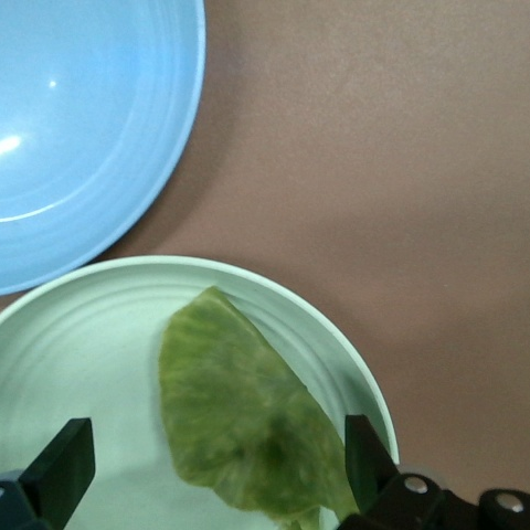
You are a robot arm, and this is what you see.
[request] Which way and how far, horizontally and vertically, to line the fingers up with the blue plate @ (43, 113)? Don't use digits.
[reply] Seventy-five millimetres left, then one hundred twenty-two millimetres up.
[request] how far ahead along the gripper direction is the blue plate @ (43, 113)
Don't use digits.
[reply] Thirty millimetres.
